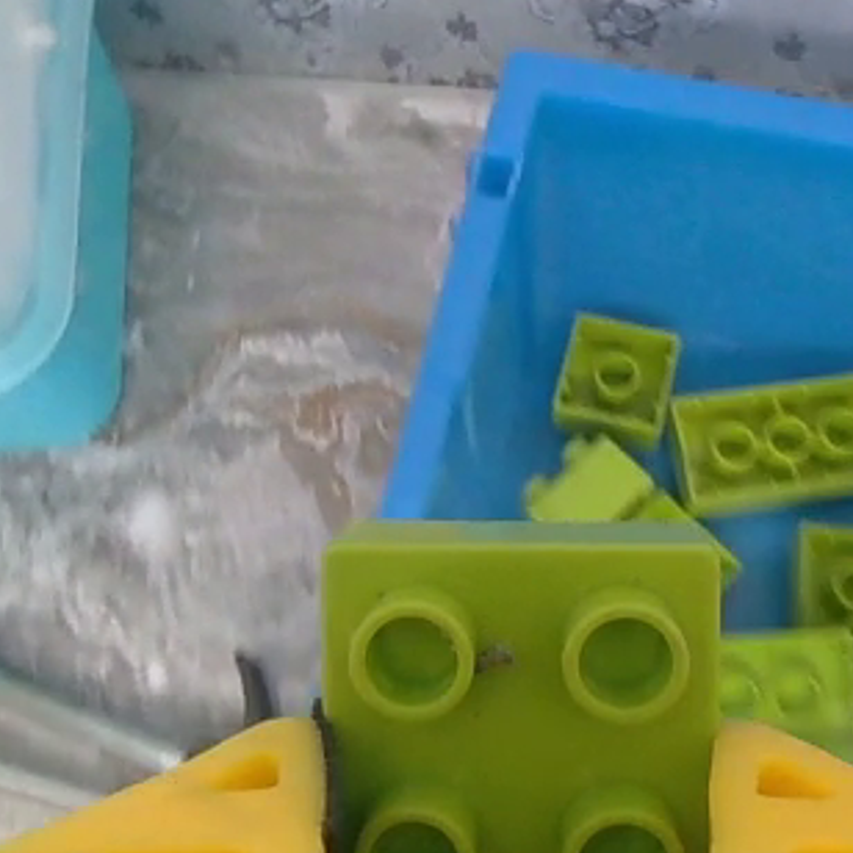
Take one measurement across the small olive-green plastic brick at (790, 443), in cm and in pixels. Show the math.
Actual span ≈ 3.6 cm
Opposite edges: (782, 382), (799, 503)
Span in the image = √((799 − 782)² + (503 − 382)²) = 122 px
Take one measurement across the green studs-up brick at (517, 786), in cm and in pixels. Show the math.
Actual span ≈ 2.8 cm
Opposite edges: (339, 786), (707, 786)
Span in the image = 707 − 339 = 368 px
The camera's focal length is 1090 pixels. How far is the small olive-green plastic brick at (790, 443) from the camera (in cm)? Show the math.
Depth = focal length × actual span / span in the image = 1090 × 3.6 / 122 = 32.2 cm
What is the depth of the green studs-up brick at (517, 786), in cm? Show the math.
Depth = focal length × actual span / span in the image = 1090 × 2.8 / 368 = 8.3 cm
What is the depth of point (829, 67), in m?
0.39
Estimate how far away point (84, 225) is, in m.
0.32
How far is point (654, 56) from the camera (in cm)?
39.2
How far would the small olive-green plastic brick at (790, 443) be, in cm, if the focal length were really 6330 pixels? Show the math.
Depth = focal length × actual span / span in the image = 6330 × 3.6 / 122 = 186.8 cm
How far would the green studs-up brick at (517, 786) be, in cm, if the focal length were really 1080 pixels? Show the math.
Depth = focal length × actual span / span in the image = 1080 × 2.8 / 368 = 8.2 cm
